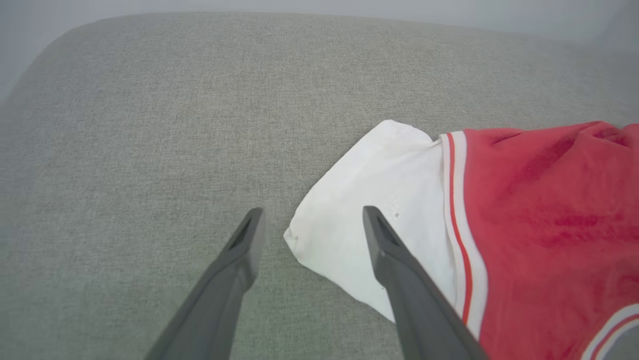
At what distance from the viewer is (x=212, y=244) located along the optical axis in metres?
0.157

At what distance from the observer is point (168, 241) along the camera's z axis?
0.515 ft

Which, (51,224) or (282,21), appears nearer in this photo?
(51,224)

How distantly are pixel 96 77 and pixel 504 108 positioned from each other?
39.7 cm

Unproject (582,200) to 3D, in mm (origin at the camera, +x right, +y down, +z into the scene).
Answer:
(177, 19, 159)

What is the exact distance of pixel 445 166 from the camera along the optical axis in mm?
176

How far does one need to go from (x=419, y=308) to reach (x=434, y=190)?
12.6cm

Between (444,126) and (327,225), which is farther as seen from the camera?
(444,126)

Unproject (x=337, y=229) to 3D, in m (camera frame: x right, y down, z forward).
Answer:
(0.010, 0.036, 0.157)

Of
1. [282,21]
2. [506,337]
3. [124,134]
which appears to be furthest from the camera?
[282,21]

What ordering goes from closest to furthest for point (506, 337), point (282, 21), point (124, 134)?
point (506, 337) < point (124, 134) < point (282, 21)

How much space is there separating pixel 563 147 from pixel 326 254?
19.5cm

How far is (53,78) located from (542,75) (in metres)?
0.512

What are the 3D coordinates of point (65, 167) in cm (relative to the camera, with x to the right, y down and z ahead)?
(-19.9, -0.4, 18.0)

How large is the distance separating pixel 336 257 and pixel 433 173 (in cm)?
9.1

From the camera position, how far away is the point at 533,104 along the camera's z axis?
224 millimetres

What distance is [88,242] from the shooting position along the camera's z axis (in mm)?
154

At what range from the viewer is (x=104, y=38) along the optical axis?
27.0 centimetres

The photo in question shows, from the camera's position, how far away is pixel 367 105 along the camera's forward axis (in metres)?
0.219

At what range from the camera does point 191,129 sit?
0.660 feet

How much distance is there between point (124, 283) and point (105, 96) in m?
0.178

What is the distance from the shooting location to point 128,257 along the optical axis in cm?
15.2

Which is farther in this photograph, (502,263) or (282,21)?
(282,21)
